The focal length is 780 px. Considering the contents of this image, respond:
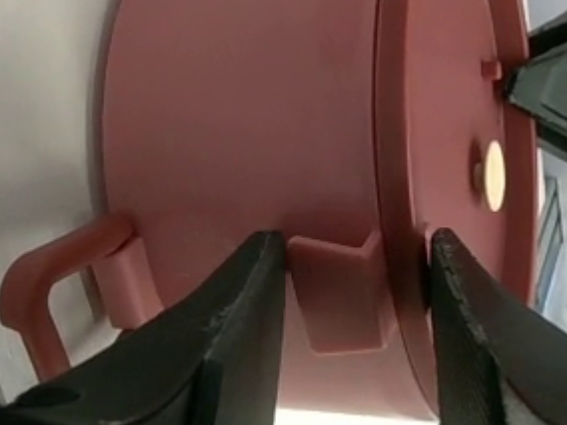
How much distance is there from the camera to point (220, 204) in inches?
6.05

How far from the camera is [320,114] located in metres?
0.141

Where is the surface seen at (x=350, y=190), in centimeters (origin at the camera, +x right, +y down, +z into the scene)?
(1.2, -0.4, 14.1)

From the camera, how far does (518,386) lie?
76 mm

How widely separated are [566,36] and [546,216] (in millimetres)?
480

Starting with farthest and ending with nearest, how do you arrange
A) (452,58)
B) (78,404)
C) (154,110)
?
(452,58)
(154,110)
(78,404)

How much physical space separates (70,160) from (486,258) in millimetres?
131

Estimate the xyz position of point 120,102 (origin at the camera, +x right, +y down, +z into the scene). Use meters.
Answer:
(-0.033, -0.023, 0.162)

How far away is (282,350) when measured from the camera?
0.539 feet

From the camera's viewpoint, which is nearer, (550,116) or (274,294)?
(274,294)

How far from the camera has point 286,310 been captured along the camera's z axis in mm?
153

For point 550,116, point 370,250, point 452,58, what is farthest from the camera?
point 550,116

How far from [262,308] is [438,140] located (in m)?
0.094

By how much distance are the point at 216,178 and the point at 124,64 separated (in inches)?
1.29

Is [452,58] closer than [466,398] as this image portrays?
No

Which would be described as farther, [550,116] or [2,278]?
[550,116]

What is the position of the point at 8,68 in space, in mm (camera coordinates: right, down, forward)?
(-51, -27, 147)

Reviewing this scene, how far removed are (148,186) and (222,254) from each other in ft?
0.068

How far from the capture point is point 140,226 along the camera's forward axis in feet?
0.537

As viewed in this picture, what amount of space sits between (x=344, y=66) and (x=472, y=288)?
0.050 m

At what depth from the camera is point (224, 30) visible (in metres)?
0.152

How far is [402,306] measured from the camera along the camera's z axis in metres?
0.144

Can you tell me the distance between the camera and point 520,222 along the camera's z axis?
25.7 cm
